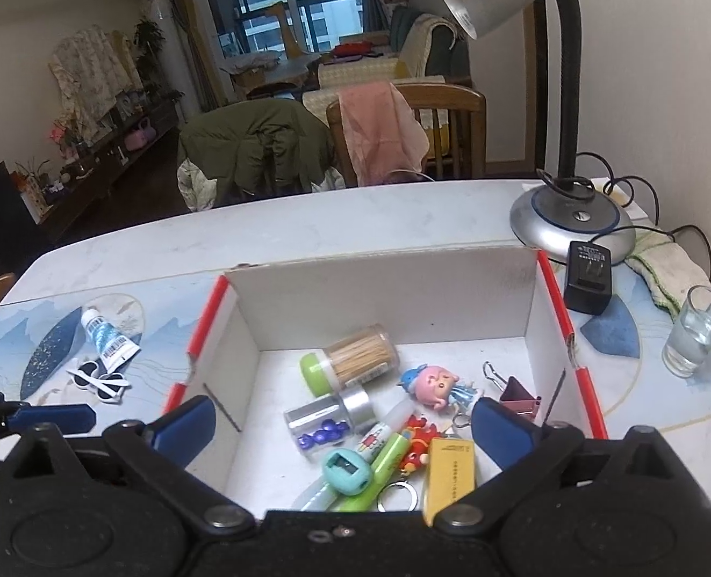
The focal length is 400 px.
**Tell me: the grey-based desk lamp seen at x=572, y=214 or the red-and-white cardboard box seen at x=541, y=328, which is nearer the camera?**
The red-and-white cardboard box.

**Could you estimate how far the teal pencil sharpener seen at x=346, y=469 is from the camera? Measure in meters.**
About 0.275 meters.

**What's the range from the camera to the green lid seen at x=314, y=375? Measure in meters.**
About 0.338 meters.

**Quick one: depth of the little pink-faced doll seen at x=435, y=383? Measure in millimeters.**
About 326 millimeters.

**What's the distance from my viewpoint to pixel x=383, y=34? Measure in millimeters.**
About 3777 millimeters.

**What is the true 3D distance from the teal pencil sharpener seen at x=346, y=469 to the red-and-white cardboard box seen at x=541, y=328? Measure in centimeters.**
About 19.7 centimeters.

